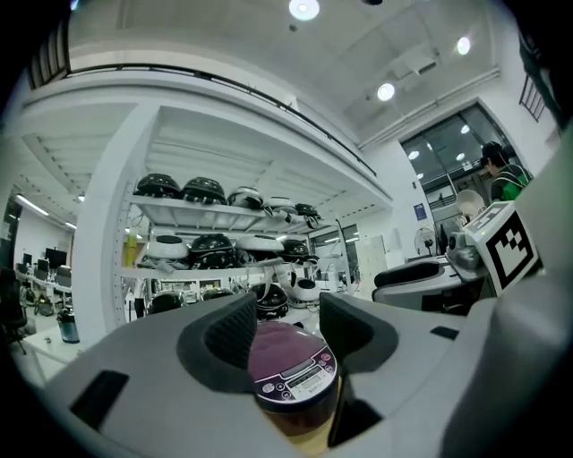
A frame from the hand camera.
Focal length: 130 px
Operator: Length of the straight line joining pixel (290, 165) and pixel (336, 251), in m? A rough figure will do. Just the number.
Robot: 4.1
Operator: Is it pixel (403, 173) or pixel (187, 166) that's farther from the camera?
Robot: pixel (403, 173)
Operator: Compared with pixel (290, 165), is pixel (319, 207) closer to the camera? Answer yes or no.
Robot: No.
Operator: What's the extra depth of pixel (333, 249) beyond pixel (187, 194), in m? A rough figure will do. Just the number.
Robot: 4.5
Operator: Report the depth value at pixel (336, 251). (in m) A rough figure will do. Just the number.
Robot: 5.2
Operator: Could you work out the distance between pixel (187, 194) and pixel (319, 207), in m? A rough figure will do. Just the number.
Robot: 3.3
